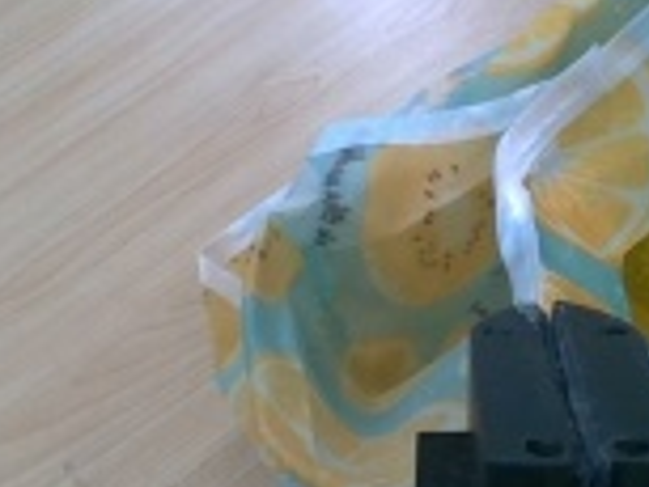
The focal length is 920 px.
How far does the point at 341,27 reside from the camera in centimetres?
40.8

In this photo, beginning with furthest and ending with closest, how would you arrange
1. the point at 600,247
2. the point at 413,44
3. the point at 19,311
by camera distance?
the point at 413,44
the point at 19,311
the point at 600,247

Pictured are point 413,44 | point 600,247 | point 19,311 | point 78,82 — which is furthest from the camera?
point 78,82

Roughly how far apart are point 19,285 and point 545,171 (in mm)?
238

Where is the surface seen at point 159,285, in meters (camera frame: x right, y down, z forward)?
(-0.057, 0.016, 0.338)

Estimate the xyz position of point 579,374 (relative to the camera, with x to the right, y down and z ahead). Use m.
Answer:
(0.028, 0.014, 0.096)

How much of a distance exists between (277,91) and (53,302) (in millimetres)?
123

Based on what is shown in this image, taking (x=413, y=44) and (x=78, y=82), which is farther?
(x=78, y=82)

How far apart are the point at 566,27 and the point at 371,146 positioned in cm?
5.2

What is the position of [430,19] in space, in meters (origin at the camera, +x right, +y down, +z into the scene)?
(0.046, -0.095, 0.398)

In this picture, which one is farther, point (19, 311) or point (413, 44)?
point (413, 44)

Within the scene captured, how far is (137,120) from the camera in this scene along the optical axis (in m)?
0.40

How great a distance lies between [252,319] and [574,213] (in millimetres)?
81

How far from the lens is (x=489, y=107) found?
0.21 metres

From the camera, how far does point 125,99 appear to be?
1.340ft

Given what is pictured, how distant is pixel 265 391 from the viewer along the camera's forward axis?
21.3cm

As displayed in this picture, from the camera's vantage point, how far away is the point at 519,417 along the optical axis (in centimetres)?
8.8

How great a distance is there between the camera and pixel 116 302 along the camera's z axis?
0.34m

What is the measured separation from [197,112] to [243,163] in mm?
40

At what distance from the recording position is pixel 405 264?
0.22 metres

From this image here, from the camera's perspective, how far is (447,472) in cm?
9.4

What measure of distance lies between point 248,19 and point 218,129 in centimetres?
6.9
